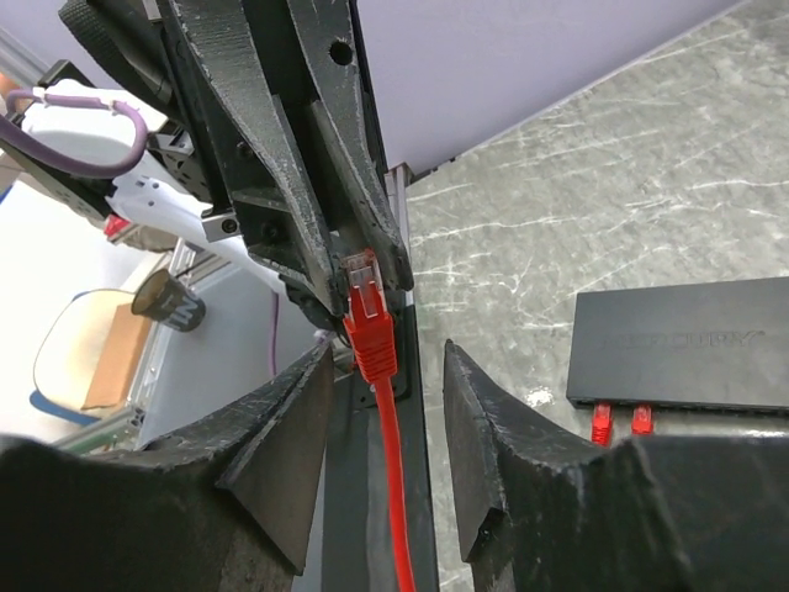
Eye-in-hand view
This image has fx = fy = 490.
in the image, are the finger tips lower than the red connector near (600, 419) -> no
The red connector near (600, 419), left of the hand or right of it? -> right
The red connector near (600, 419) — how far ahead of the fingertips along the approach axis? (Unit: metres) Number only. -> 0.083
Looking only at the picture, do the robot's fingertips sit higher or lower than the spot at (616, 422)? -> higher
